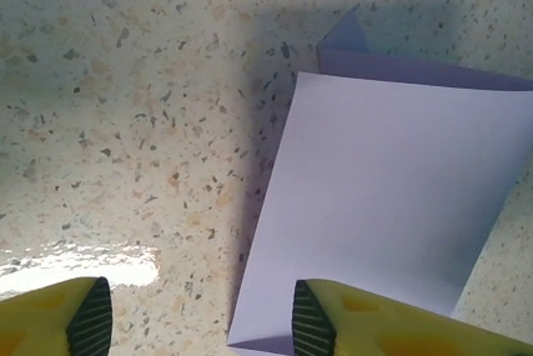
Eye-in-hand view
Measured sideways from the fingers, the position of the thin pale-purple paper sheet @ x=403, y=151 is 6.3 cm right.
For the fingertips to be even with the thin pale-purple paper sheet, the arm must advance 6.5 cm.
